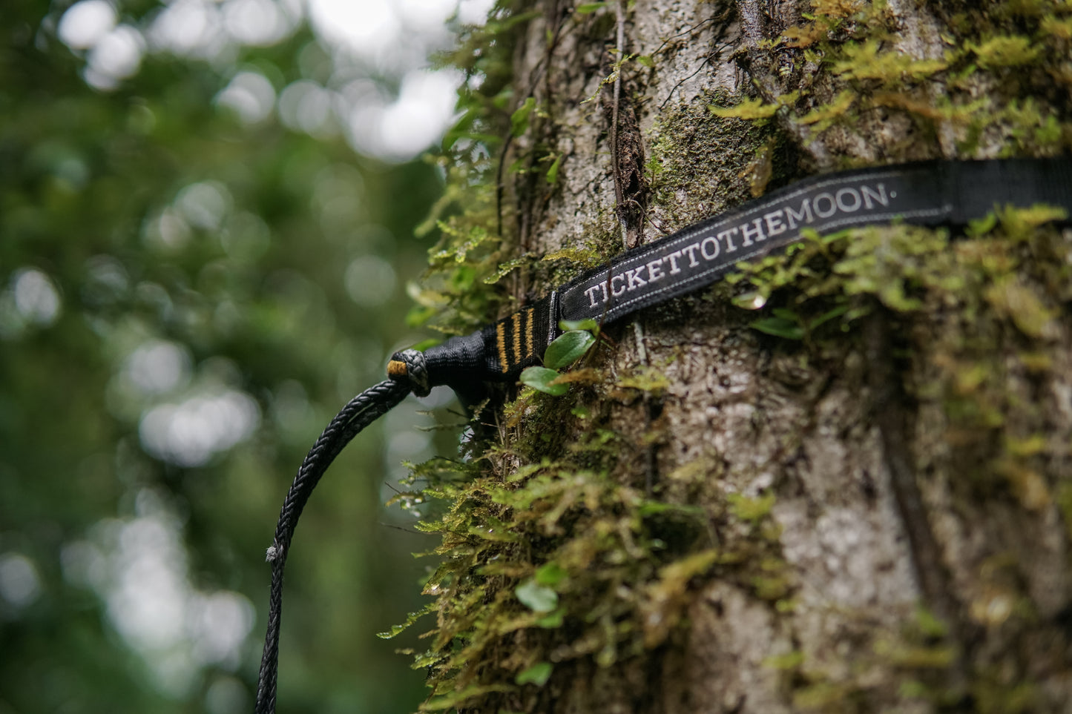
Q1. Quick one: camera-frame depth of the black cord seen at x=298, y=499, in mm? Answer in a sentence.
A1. In this image, the depth of the black cord seen at x=298, y=499 is roughly 301 millimetres.

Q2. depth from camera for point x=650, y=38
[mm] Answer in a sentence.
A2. Looking through the camera, point x=650, y=38 is about 300 millimetres away.

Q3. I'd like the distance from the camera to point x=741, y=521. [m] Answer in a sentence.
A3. From the viewpoint of this photo, point x=741, y=521 is 0.21 metres away.

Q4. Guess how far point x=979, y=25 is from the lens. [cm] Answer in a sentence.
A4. From the viewpoint of this photo, point x=979, y=25 is 24 centimetres away.

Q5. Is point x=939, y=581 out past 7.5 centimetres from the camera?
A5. Yep.

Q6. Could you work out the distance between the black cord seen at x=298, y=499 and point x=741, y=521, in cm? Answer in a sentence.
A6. The Euclidean distance from the black cord seen at x=298, y=499 to point x=741, y=521 measures 18 centimetres.

